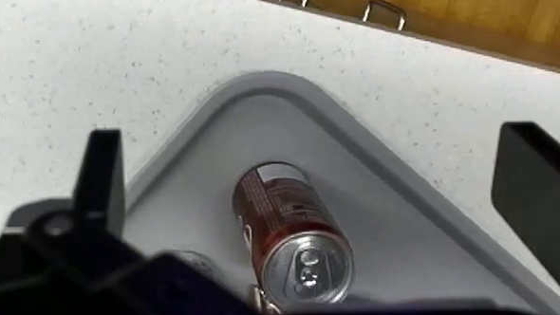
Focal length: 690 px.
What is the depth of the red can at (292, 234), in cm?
39.4
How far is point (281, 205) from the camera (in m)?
0.42
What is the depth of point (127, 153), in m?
0.48
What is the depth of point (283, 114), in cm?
47.8
